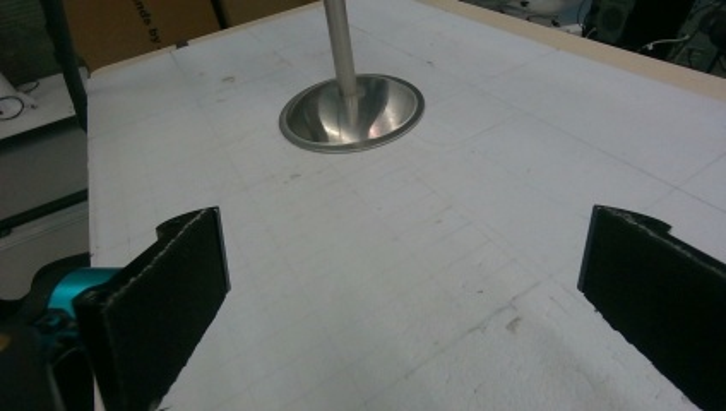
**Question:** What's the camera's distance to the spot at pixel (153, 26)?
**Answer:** approximately 1471 millimeters

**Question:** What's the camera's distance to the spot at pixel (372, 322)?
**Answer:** approximately 205 millimeters

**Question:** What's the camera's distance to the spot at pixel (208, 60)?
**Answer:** approximately 526 millimeters

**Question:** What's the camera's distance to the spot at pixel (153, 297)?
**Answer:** approximately 63 millimeters

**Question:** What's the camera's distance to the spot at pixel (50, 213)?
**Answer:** approximately 1255 millimeters

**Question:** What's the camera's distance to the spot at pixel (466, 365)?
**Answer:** approximately 182 millimeters

